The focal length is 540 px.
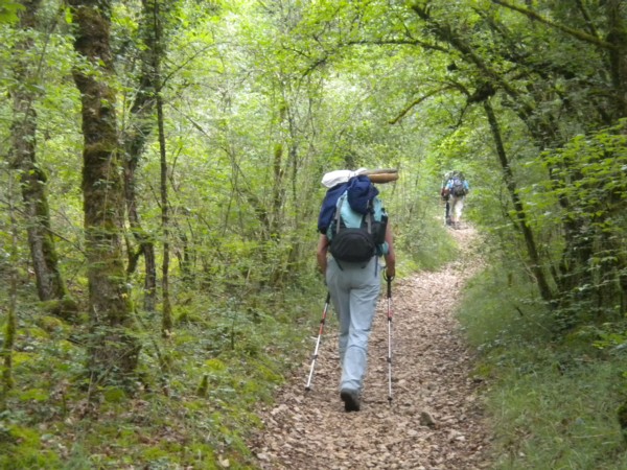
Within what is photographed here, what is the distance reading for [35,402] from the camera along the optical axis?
4059 mm

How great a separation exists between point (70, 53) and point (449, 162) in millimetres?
8607

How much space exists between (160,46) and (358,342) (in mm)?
3943

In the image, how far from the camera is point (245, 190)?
31.5ft

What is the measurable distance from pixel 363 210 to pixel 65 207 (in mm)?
4657

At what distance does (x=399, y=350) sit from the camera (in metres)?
8.54

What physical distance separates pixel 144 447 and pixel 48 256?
3.91 metres

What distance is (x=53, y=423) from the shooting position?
392 centimetres

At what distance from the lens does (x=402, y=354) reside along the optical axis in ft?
27.2

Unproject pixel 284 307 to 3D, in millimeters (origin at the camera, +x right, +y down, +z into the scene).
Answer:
(-511, 1292, 9680)

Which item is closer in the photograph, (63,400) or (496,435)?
(63,400)

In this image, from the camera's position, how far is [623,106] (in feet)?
17.4

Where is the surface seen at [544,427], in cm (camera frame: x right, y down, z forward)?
(193, 161, 455)

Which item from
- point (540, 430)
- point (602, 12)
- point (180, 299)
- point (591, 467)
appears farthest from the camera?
point (180, 299)

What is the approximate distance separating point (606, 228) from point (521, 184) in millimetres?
2613

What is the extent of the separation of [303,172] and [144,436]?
23.5 ft

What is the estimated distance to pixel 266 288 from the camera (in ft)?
32.1

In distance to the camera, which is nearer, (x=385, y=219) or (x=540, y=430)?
(x=540, y=430)

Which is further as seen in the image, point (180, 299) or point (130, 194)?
point (180, 299)

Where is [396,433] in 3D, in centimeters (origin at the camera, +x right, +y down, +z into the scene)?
(82, 196, 537)

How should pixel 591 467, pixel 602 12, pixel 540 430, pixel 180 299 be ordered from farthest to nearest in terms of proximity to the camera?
pixel 180 299, pixel 602 12, pixel 540 430, pixel 591 467

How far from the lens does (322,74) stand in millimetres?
8992

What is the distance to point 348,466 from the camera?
4.73 meters
